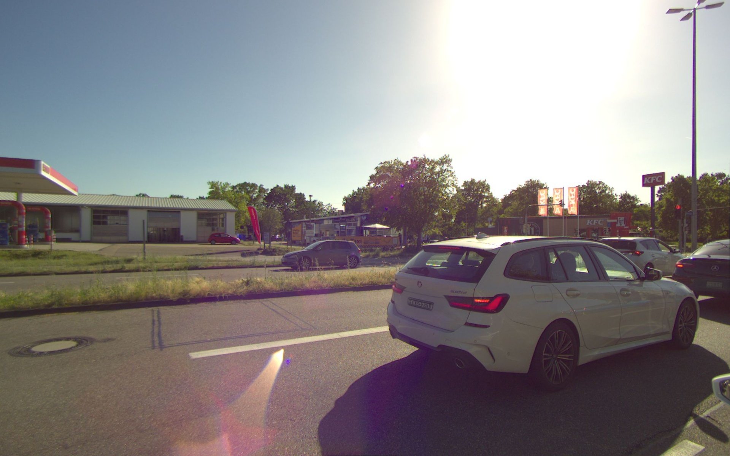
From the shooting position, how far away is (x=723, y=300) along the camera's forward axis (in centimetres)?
846

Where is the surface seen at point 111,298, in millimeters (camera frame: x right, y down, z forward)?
(-4889, 1252, 7147)

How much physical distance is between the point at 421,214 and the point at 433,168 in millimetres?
5441

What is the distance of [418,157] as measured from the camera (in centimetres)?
3260

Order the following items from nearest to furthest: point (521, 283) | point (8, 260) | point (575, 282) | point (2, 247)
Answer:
point (521, 283) → point (575, 282) → point (8, 260) → point (2, 247)

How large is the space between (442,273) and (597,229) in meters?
81.8

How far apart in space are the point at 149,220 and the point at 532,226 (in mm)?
67925

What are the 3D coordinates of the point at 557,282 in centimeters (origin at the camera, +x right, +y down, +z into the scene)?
(191, 50, 378)

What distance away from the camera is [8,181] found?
3210 cm

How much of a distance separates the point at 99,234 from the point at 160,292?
49.3 meters

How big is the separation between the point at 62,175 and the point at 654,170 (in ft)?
324

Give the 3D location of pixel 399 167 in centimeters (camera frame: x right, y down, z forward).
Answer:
(269, -527, 3232)

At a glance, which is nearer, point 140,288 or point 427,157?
point 140,288

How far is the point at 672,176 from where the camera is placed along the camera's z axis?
5936 centimetres

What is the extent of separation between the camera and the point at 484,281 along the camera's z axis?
3404 mm

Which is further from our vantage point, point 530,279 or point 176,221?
point 176,221

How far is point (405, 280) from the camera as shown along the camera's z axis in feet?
13.1

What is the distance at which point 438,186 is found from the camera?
3400cm

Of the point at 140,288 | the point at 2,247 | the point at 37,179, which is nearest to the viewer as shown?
the point at 140,288

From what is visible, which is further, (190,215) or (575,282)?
(190,215)

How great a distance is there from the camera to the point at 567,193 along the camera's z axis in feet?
185

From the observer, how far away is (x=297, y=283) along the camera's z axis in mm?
9167

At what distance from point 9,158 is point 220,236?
24.4 meters
